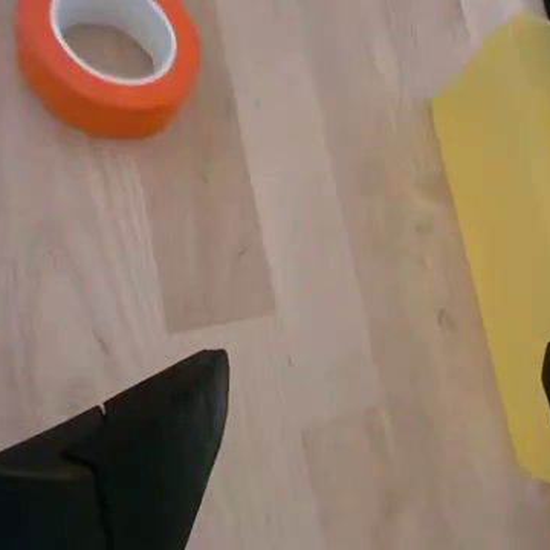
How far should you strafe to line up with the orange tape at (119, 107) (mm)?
Close to 88 millimeters left.
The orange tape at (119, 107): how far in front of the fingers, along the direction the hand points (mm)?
About 87 millimeters along the axis.
